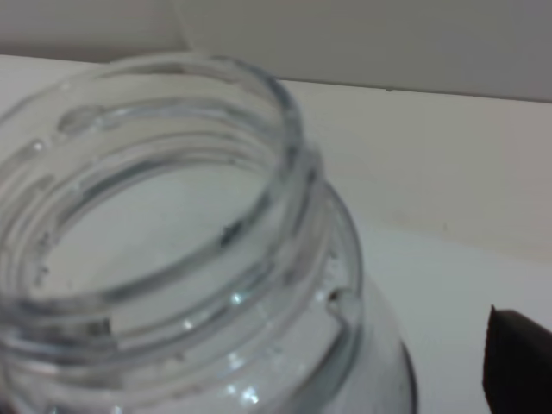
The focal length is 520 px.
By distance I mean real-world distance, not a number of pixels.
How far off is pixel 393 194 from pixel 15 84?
0.928 feet

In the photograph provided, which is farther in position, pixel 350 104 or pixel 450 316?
pixel 350 104

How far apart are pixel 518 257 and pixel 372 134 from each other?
105 mm

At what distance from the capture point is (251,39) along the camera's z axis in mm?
327

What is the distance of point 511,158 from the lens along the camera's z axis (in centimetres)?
28.0

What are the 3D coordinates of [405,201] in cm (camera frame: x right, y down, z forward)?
(6.6, -0.3, 27.1)

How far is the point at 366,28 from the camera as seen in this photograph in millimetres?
295

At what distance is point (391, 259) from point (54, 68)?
0.936 feet

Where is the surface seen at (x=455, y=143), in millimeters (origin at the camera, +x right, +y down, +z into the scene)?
(98, -36, 291)

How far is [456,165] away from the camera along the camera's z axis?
28.2 cm

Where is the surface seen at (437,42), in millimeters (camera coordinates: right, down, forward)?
(87, -90, 289)

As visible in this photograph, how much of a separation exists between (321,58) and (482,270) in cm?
15.8

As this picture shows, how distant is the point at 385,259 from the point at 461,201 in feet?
0.174

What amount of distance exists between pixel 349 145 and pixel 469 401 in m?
0.149

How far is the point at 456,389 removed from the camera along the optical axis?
0.689 ft

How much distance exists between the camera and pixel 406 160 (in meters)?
0.288

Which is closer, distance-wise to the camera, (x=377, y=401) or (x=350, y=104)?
(x=377, y=401)

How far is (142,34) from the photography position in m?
0.360

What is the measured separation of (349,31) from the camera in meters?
0.300

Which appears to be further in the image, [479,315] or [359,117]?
[359,117]

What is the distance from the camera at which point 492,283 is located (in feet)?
0.781
